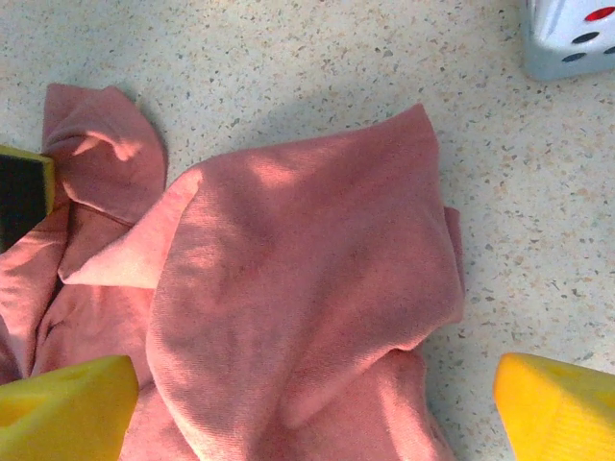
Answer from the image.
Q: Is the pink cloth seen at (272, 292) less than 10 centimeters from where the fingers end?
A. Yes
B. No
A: A. Yes
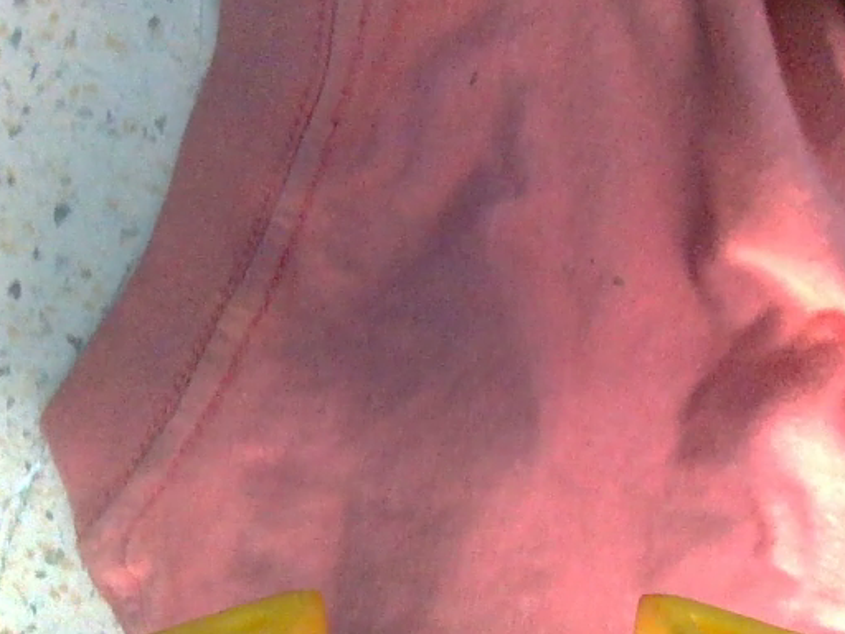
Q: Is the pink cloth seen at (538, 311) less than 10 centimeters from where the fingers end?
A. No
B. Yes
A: B. Yes
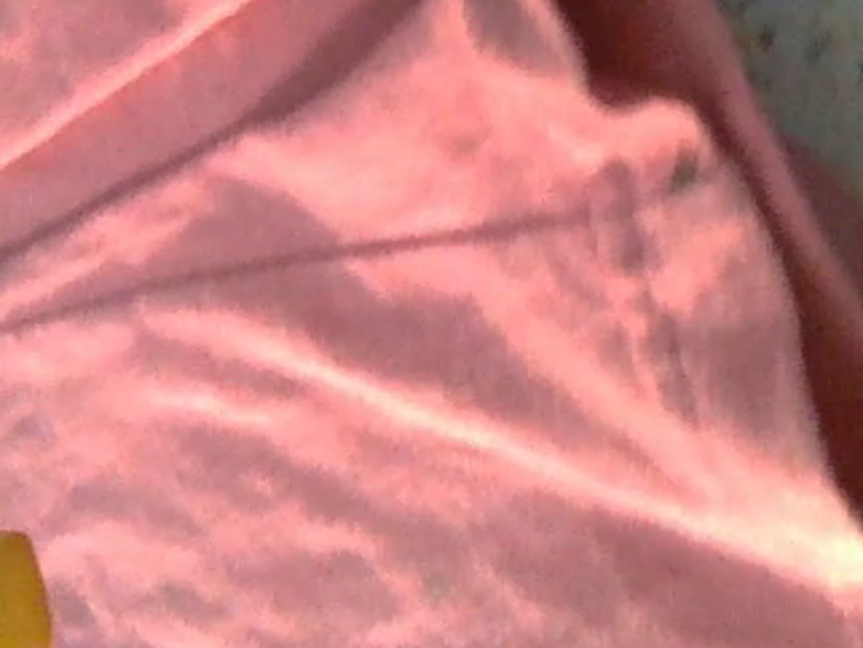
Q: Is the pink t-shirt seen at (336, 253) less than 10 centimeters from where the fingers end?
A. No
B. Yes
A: B. Yes
